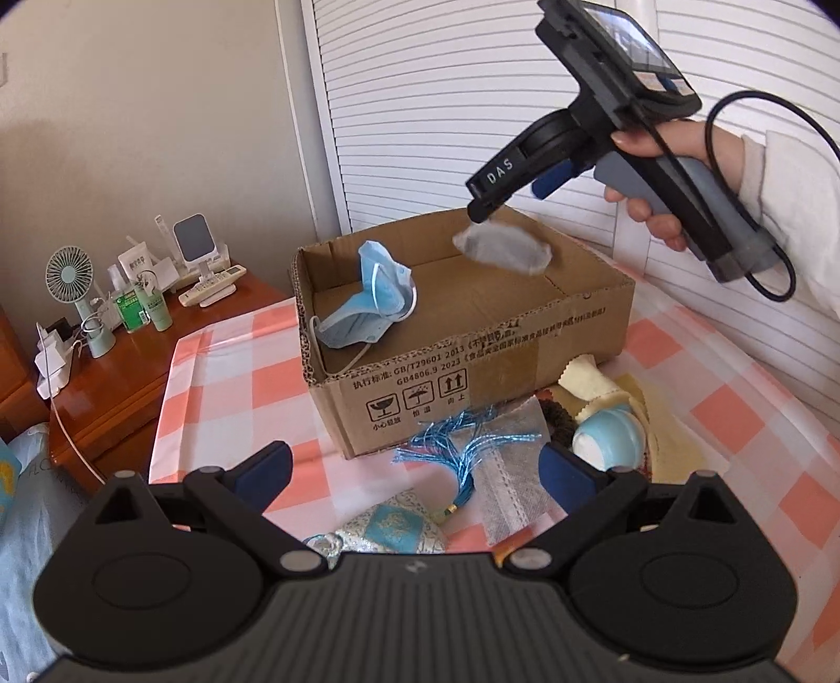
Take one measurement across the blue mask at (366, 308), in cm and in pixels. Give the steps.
True span ~ 8.5 cm
Opposite edges: (343, 346), (397, 262)
Apparent span = sqrt((397 - 343)**2 + (346 - 262)**2) = 100 px
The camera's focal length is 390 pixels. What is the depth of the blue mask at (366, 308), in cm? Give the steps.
Distance = focal length * true span / apparent span = 390 * 8.5 / 100 = 33.1 cm
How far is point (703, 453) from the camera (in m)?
0.212
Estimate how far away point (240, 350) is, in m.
0.392
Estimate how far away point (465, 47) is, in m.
0.479
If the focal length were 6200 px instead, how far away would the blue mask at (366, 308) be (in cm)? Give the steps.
Distance = focal length * true span / apparent span = 6200 * 8.5 / 100 = 527.0 cm
